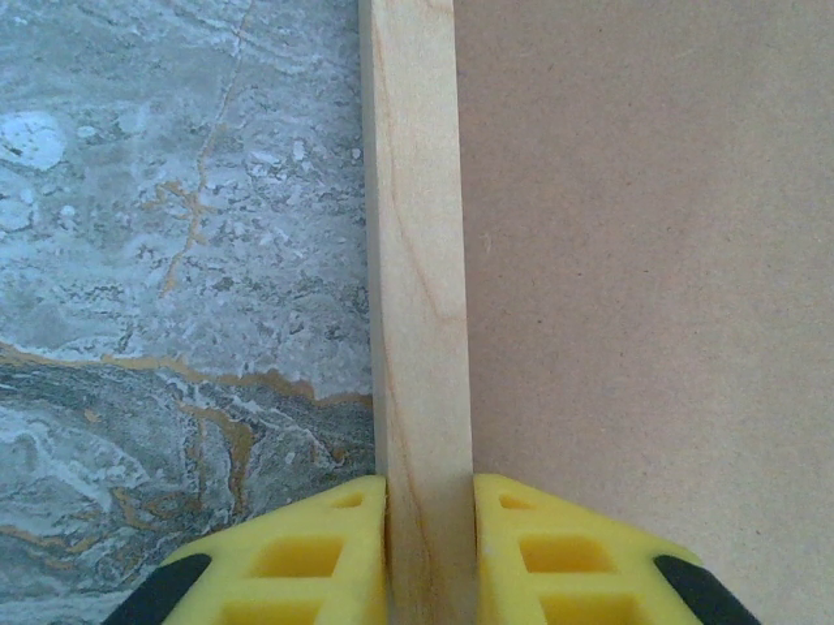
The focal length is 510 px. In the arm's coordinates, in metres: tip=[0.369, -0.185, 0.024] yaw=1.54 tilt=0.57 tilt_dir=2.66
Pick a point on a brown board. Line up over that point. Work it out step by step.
Brown board: at (647, 142)
Going straight down, the gripper lands at: (430, 505)
Offset right in the picture ≈ 0.050 m
Offset up in the picture ≈ 0.073 m
Picture right, in the arm's axes = (cos(yaw), sin(yaw)) = (cos(1.54), sin(1.54)) = (0.031, 1.000)
Picture up, in the arm's axes = (-sin(yaw), cos(yaw)) = (-1.000, 0.031)
Move = offset right × picture right + offset up × picture up = 0.050 × (0.031, 1.000) + 0.073 × (-1.000, 0.031) = (-0.071, 0.052) m
Goal = tip + move = (0.369, -0.185) + (-0.071, 0.052) = (0.298, -0.133) m
Length of the move = √((-0.071)² + 0.052²) = 0.088 m
Lined up to begin with (within 0.02 m)? 0.088 ≥ 0.02, so no
